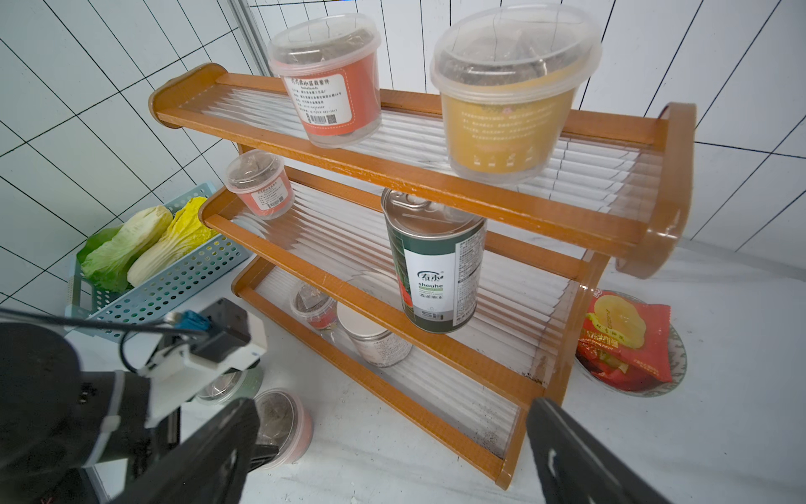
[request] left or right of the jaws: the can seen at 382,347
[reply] left
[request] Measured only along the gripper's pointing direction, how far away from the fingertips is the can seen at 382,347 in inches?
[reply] ~7.8 in
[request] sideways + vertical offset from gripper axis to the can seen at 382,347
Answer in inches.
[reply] 0.6 in to the left / 6.5 in down
